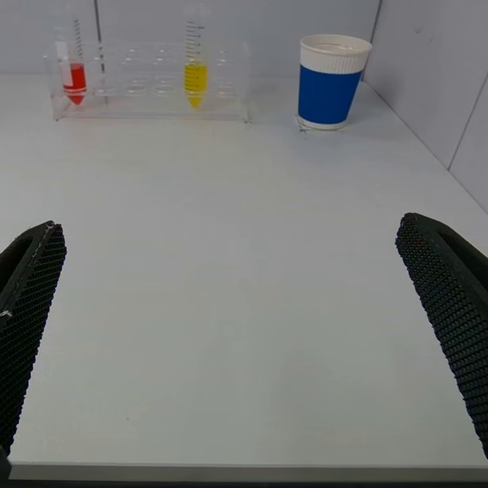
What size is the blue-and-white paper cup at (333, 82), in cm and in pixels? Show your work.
Actual span ≈ 11.0 cm
Endpoints: (332, 129), (336, 34)
Span in pixels = √((336 − 332)² + (129 − 34)²) = 95 px
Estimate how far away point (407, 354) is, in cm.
26.8
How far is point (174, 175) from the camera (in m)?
0.436
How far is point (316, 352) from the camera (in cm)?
26.9
